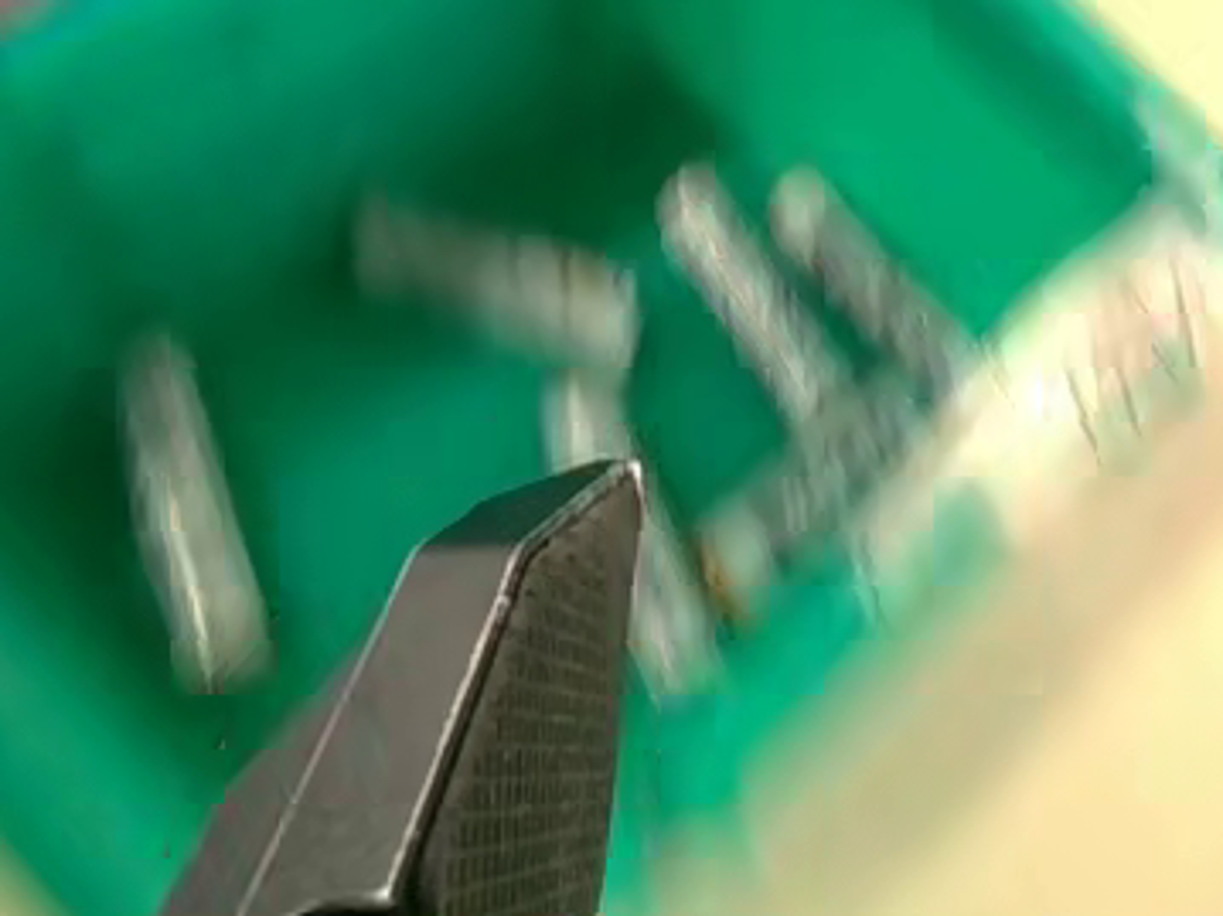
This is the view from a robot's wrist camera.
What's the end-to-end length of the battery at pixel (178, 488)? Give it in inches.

2.2 in

